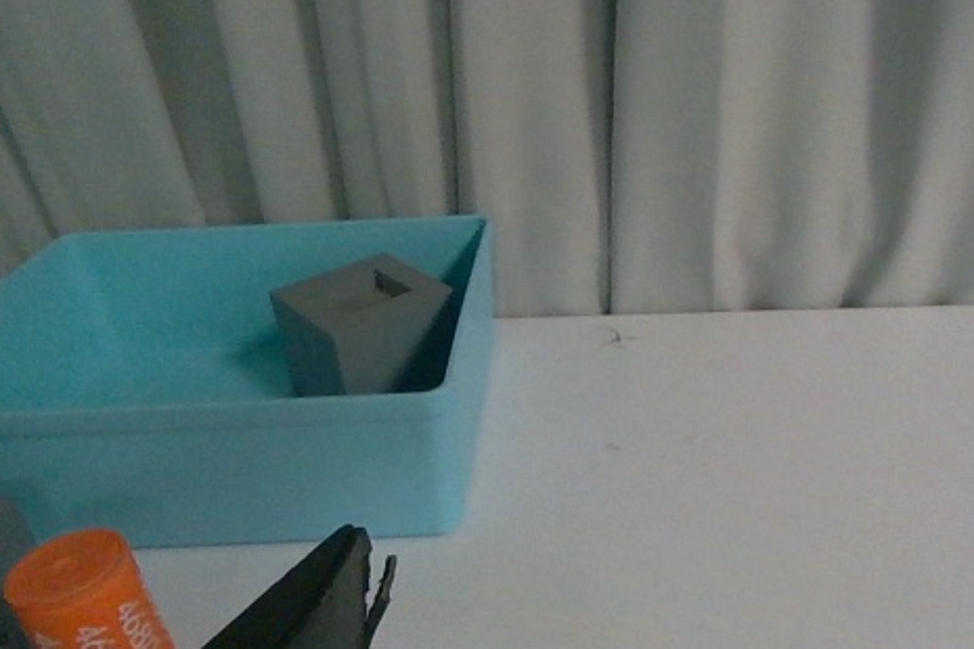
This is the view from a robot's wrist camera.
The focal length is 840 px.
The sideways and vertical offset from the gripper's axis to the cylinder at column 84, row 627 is 232 millimeters left and 212 millimeters down.
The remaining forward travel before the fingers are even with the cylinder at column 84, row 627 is 169 millimeters.
